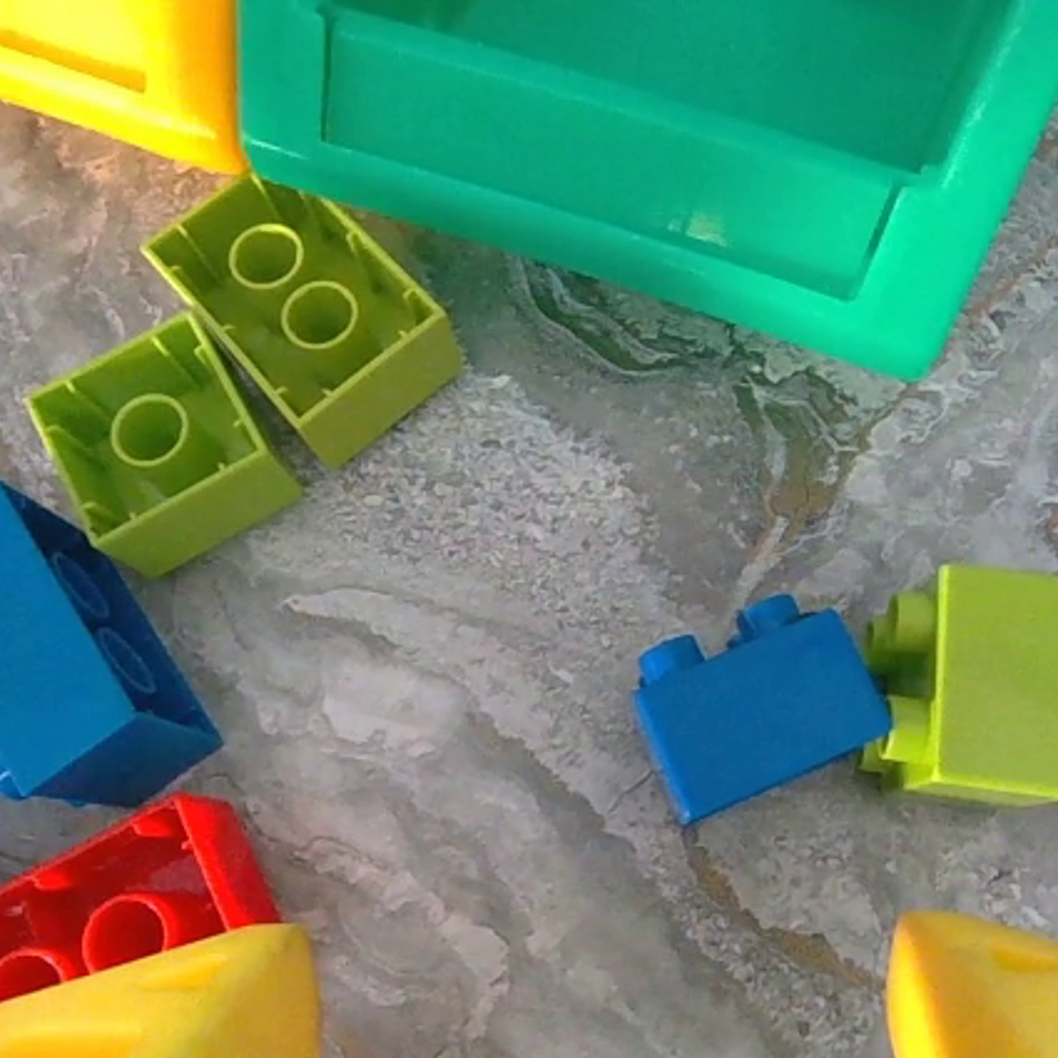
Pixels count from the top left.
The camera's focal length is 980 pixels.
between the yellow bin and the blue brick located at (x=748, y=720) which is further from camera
The yellow bin
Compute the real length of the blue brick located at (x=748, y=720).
Roughly 3.2 cm
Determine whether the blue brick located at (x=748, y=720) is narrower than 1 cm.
No
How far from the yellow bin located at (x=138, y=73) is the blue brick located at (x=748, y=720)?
Roughly 14.7 cm
